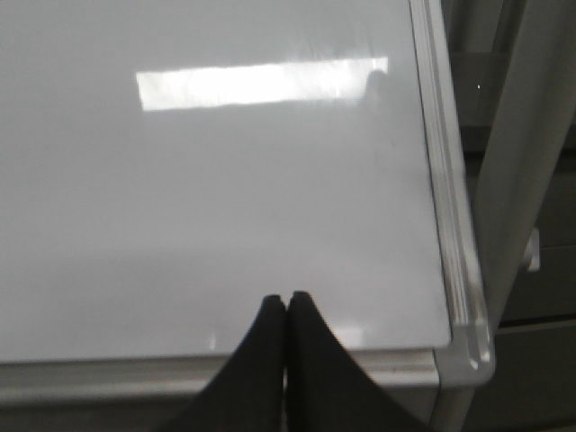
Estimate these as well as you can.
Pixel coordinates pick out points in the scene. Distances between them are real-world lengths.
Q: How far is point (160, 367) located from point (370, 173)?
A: ~0.150 meters
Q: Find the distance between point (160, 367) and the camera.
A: ~0.212 meters
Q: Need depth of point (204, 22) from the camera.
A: ~0.261 meters
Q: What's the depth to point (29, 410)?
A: ~0.210 meters
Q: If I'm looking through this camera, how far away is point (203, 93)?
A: ~0.253 meters
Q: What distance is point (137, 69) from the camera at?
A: ~0.251 meters
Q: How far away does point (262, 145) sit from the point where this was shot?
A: ~0.250 meters
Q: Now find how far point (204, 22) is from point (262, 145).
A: ~0.082 meters
